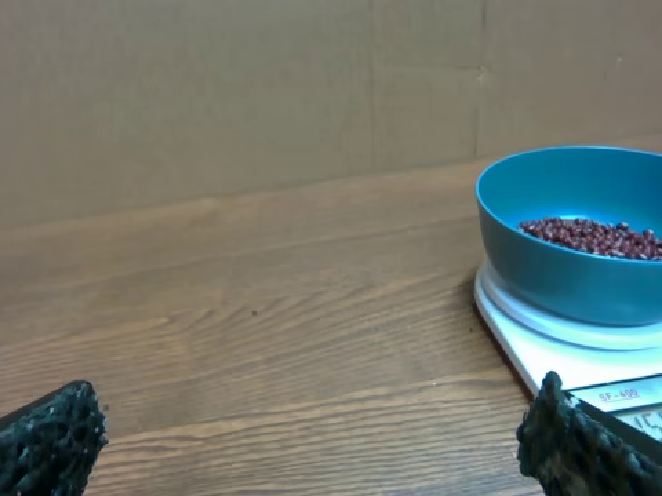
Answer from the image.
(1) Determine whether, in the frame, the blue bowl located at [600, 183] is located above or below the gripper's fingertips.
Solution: above
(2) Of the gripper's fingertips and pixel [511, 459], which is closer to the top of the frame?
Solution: the gripper's fingertips
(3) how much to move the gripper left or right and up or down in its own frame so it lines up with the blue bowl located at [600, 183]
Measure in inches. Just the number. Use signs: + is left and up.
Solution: [-8.9, -1.5]
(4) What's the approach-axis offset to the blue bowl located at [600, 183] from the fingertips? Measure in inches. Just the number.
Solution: 10.9
